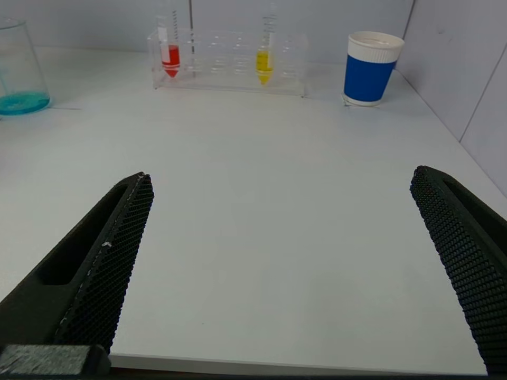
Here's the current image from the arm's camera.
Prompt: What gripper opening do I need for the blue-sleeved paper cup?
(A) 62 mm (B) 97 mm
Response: A

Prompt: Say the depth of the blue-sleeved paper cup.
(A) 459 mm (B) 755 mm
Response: A

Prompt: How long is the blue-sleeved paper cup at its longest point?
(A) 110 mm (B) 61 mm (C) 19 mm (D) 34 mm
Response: A

